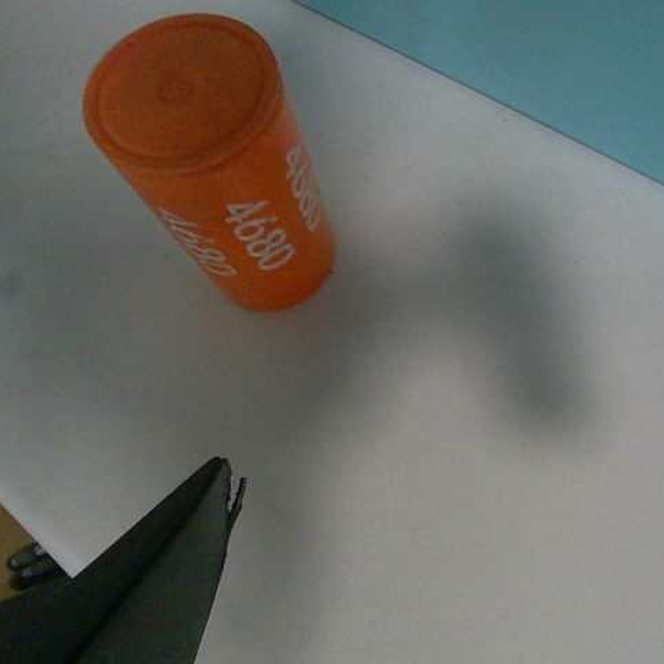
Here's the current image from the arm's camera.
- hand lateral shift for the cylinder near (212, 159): Left by 2 in.
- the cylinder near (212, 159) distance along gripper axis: 2 in.
